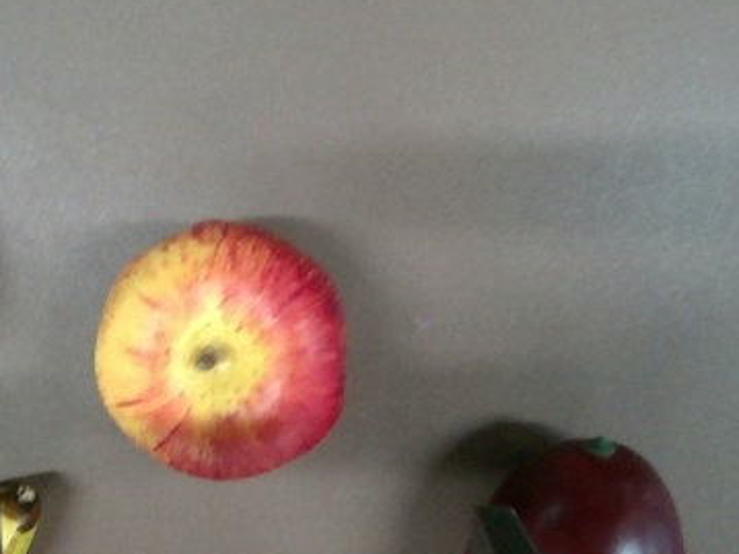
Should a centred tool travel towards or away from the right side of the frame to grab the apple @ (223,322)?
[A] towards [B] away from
[B] away from
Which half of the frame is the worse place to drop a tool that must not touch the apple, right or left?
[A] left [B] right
[A] left
